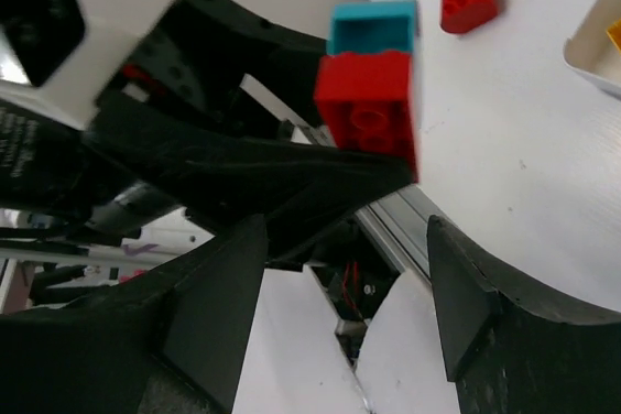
To wedge a folded napkin into the gap between the teal lego at pixel x=368, y=28 and the red lego at pixel x=468, y=8, which side of the teal lego at pixel x=368, y=28 should it go against, from the camera's view: right or left? Answer: right
Splitting the image with a vertical line between the teal lego at pixel x=368, y=28 and the red lego at pixel x=468, y=8, is the red lego at pixel x=468, y=8 in the right or left part? Answer: right
A robot reported the teal lego at pixel x=368, y=28 as the less distant object compared with the red lego at pixel x=468, y=8. Was that report accurate? Answer: yes
